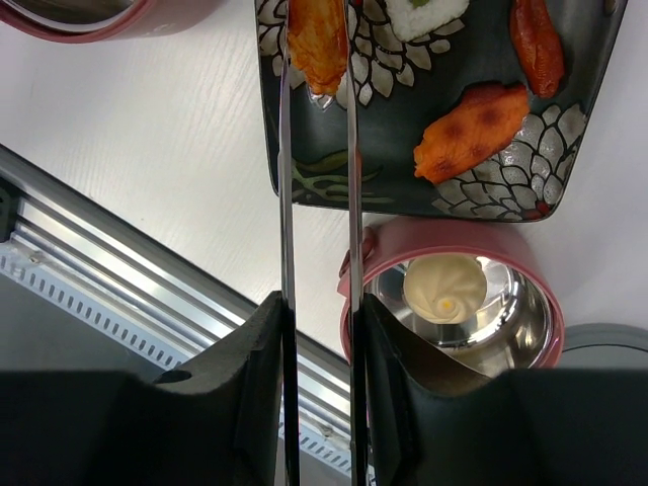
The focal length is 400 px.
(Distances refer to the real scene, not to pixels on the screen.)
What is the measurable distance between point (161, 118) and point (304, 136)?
11.5cm

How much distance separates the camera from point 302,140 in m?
0.269

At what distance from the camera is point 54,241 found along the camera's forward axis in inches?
14.94

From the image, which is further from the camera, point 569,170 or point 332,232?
point 332,232

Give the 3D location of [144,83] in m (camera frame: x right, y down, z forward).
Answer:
(-0.134, -0.119, 0.286)

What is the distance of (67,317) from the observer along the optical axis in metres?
0.429

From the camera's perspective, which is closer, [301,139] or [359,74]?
[359,74]

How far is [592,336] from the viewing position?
305 millimetres

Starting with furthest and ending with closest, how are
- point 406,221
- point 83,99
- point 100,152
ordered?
point 100,152 > point 83,99 > point 406,221

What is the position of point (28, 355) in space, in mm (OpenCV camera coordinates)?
(-364, 132, 477)

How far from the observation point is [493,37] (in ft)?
0.732

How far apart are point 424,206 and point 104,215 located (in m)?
0.280

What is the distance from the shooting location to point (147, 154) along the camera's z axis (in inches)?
12.38

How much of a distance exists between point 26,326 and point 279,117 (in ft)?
1.355

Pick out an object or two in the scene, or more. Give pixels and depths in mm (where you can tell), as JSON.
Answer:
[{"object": "black flower-patterned square plate", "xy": [405, 193], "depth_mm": 270}, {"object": "glossy orange chunk", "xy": [316, 46]}]

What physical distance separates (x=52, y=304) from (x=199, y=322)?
173 millimetres

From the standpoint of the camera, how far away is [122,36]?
19.1 cm

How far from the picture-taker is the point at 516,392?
0.109ft
